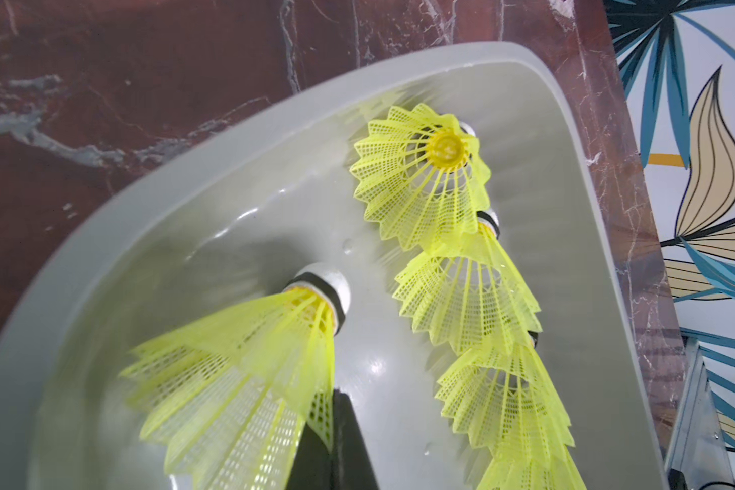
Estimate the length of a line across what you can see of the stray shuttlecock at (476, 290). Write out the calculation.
True size ≈ 5.9 cm
Opposite edges: (412, 324), (517, 270)
Size in the image = sqrt((517 - 412)^2 + (324 - 270)^2) = 118 px
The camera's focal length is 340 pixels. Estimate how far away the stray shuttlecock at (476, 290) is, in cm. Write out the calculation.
Depth = focal length * true size / size in the image = 340 * 5.9 / 118 = 17.0 cm
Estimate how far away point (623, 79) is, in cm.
47.1
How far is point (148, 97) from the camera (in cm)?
12.6
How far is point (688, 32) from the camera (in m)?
0.41
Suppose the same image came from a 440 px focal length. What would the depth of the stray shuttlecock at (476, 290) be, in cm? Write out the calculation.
Depth = focal length * true size / size in the image = 440 * 5.9 / 118 = 22.0 cm
